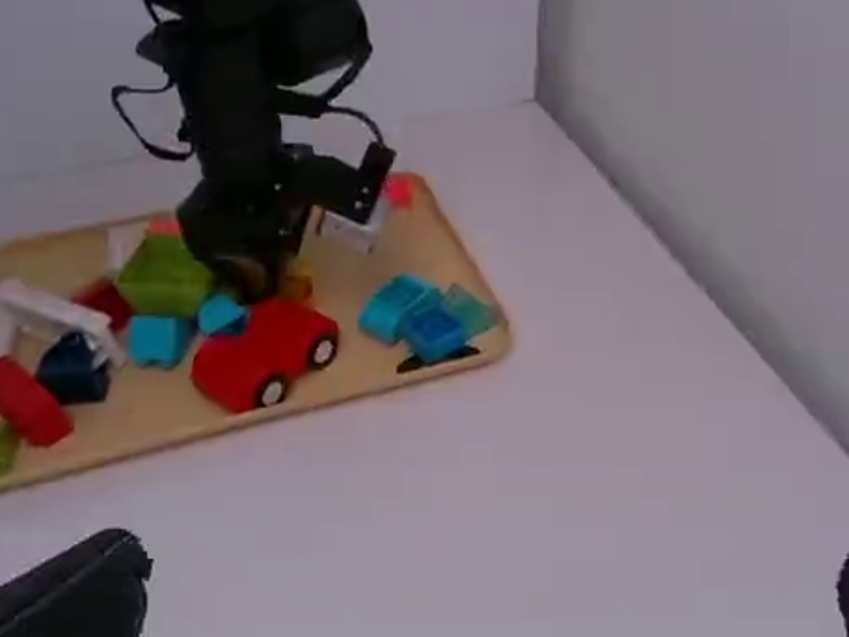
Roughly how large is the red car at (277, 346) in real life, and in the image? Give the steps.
True size ≈ 9.3 cm
Edge pixels: (207, 396), (323, 315)
Apparent size = √((323 − 207)² + (396 − 315)²) = 141 px
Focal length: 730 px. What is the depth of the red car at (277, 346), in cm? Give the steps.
Distance = focal length × true size / apparent size = 730 × 9.3 / 141 = 48.1 cm
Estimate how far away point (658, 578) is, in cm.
40.0
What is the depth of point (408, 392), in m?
0.503
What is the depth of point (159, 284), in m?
0.516
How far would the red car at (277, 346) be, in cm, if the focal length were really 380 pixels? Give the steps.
Distance = focal length × true size / apparent size = 380 × 9.3 / 141 = 25.1 cm
